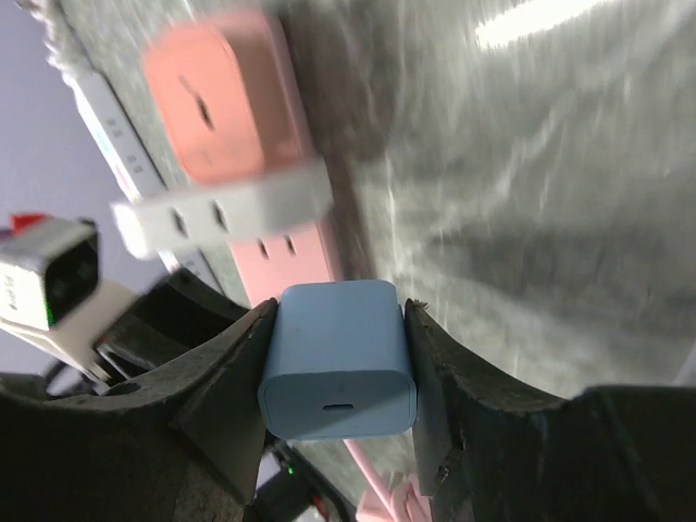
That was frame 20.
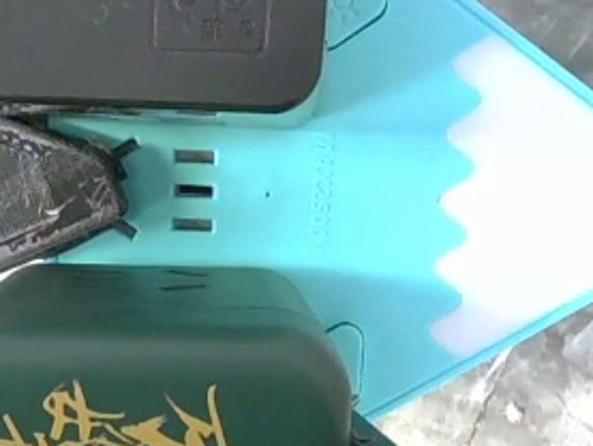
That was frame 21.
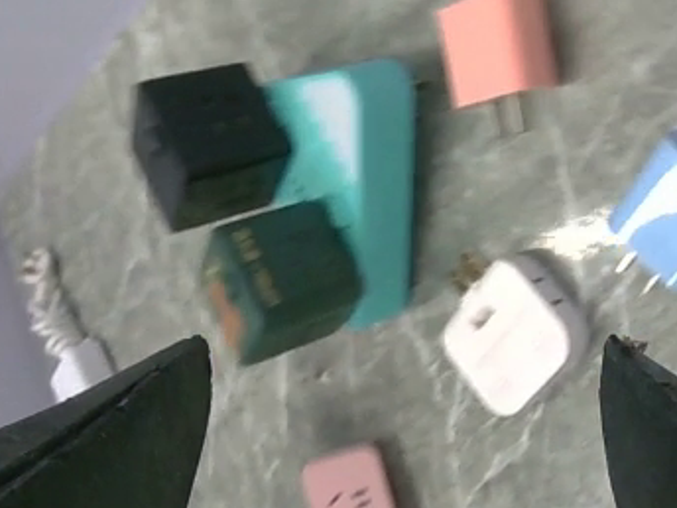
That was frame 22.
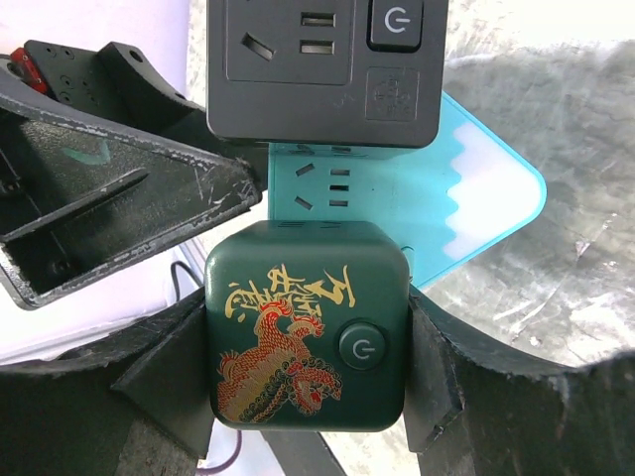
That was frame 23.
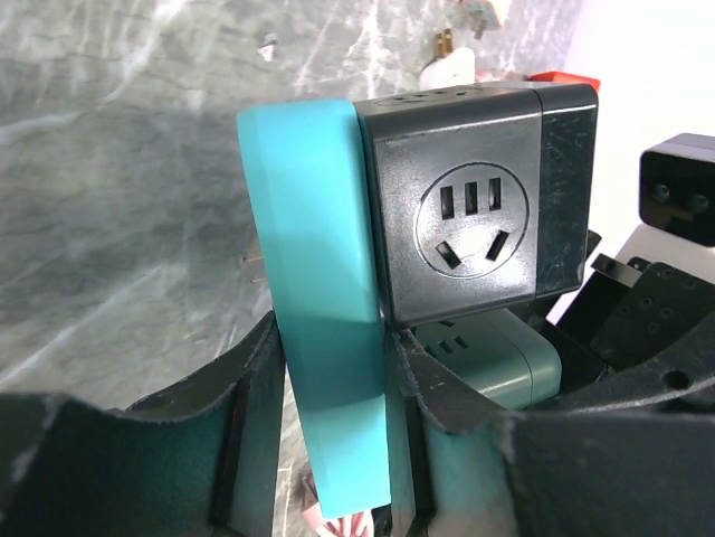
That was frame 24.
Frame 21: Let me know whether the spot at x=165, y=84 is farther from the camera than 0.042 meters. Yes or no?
yes
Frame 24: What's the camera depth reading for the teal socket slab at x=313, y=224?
0.117 meters
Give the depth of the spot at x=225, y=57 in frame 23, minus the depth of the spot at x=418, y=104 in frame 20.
-0.043 meters
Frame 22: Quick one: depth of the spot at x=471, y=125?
0.355 meters
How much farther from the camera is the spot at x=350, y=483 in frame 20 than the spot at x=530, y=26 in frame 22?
0.130 meters
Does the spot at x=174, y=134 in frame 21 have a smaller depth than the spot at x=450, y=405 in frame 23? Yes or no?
no
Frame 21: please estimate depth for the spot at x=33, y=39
0.094 meters
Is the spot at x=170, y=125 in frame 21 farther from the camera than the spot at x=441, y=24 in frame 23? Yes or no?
yes
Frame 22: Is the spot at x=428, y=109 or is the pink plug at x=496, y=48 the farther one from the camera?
the spot at x=428, y=109
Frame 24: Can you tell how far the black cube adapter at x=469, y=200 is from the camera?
0.119 meters
